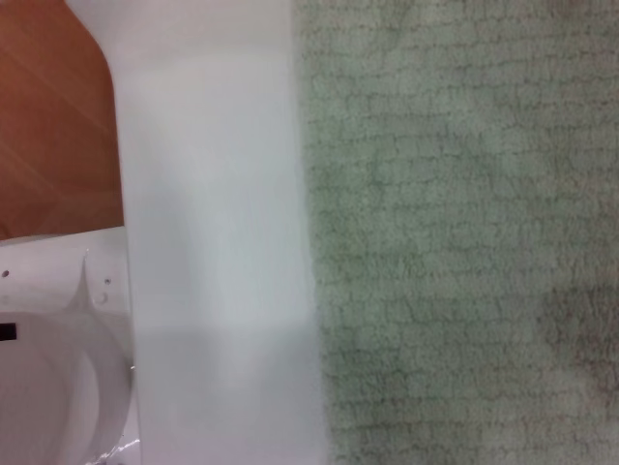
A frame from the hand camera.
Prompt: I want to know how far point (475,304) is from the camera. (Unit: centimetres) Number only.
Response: 21.0

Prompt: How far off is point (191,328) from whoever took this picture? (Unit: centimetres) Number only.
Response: 22.4

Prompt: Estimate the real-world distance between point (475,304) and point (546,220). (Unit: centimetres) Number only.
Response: 4.0

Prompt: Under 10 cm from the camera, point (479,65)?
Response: No.

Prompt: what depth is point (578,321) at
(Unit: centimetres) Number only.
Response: 20.7

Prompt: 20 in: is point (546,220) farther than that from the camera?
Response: No.

